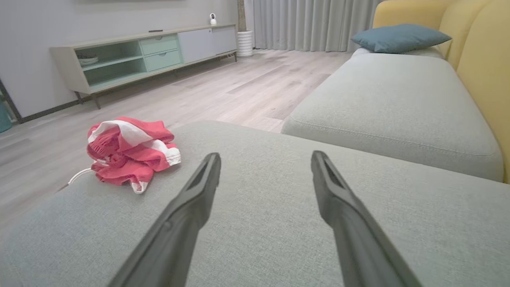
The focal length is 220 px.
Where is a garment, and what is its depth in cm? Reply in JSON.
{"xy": [133, 151], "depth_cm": 43.2}
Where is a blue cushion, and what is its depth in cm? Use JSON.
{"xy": [405, 37], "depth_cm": 140.2}
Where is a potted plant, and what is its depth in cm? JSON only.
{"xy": [245, 34], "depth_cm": 333.5}
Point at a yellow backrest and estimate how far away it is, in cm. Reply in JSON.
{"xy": [506, 64], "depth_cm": 63.4}
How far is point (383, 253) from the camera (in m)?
0.060
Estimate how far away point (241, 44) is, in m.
3.381
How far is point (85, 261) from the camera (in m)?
0.287
